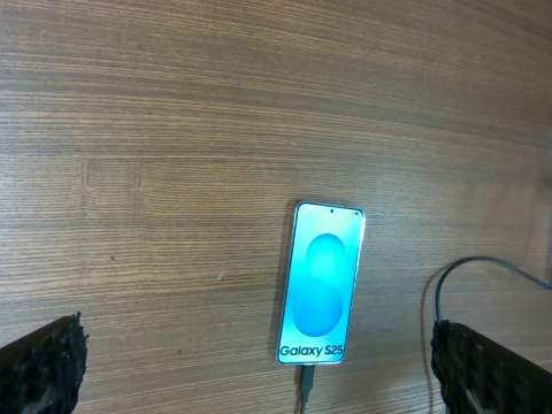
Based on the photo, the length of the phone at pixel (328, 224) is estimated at 14.6 cm.
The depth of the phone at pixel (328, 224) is 33.5 cm.
